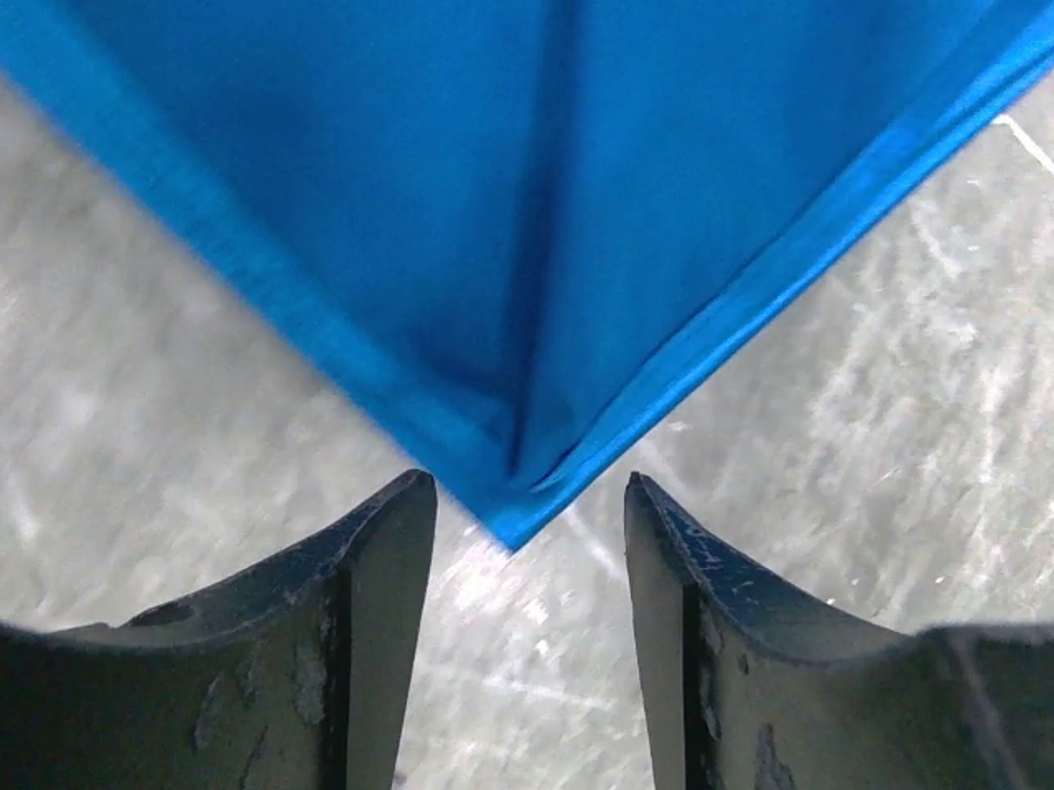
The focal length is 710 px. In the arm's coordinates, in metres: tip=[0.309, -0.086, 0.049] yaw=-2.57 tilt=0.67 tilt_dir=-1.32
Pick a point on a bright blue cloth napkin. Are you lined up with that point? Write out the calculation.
Bright blue cloth napkin: at (516, 193)
Spot straight below the gripper: (504, 442)
Offset right in the picture ≈ 0.005 m
Offset up in the picture ≈ 0.060 m
Picture right, in the arm's axes = (cos(yaw), sin(yaw)) = (cos(-2.57), sin(-2.57)) = (-0.841, -0.541)
Picture up, in the arm's axes = (-sin(yaw), cos(yaw)) = (0.541, -0.841)
Move = offset right * picture right + offset up * picture up = 0.005 * (-0.841, -0.541) + 0.060 * (0.541, -0.841) = (0.028, -0.053) m
Target = tip + move = (0.309, -0.086) + (0.028, -0.053) = (0.337, -0.139) m
Length of the move = sqrt(0.028^2 + (-0.053)^2) = 0.060 m
Lined up (within 0.02 m)? 0.060 >= 0.02, so no
